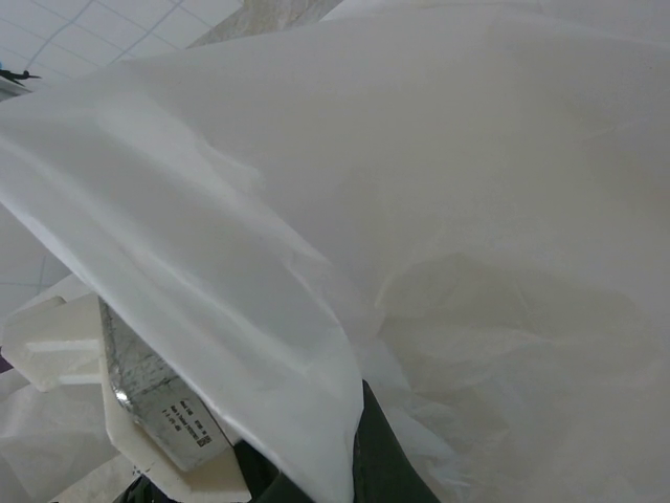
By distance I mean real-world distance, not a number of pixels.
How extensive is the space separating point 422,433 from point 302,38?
231 mm

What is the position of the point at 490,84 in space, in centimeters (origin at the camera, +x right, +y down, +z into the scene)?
(8.7, -9.6, 23.3)

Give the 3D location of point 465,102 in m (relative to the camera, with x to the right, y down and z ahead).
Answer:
(0.073, -0.086, 0.234)

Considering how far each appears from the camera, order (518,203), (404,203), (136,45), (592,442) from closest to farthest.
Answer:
(592,442), (518,203), (404,203), (136,45)

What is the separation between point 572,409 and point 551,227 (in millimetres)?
84

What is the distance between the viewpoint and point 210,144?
0.762 ft

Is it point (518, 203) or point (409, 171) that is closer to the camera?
point (518, 203)

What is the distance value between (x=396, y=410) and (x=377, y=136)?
0.500 feet

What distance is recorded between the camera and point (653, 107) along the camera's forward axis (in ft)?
0.63

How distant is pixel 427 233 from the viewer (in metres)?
0.22

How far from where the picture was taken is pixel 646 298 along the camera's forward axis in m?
0.18

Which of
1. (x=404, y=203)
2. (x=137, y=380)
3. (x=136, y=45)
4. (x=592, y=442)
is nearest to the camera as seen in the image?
(x=137, y=380)

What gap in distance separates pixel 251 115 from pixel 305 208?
6.4 cm

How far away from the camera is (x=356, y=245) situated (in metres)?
0.23

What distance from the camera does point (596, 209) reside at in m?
0.20

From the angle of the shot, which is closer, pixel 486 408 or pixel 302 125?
pixel 486 408

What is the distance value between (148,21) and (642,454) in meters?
0.66

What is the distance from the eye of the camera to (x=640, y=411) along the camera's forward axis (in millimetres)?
170

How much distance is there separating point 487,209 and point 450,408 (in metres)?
0.10

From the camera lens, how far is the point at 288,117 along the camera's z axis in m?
0.24

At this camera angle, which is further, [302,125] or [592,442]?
[302,125]

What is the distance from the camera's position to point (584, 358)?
7.30 inches

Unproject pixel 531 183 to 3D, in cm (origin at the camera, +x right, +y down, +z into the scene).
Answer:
(9.9, -3.5, 21.0)
